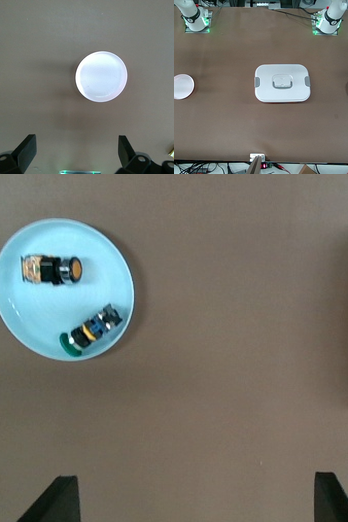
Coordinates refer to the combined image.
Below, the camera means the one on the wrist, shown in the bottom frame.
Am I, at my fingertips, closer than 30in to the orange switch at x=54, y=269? yep
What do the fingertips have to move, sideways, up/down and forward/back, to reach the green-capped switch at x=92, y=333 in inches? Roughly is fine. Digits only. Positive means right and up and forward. [-6, +1, +14]
